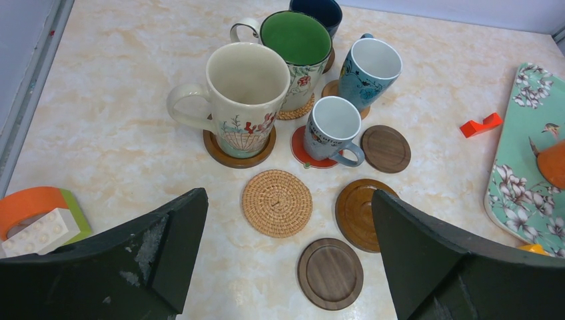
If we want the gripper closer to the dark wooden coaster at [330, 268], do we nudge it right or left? Right
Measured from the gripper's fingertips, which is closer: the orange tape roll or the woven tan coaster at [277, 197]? The woven tan coaster
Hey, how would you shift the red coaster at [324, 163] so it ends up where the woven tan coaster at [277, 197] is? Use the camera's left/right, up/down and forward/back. 7.2cm to the left, 4.7cm down, 4.1cm back
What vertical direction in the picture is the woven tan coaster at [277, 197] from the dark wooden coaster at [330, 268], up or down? Up
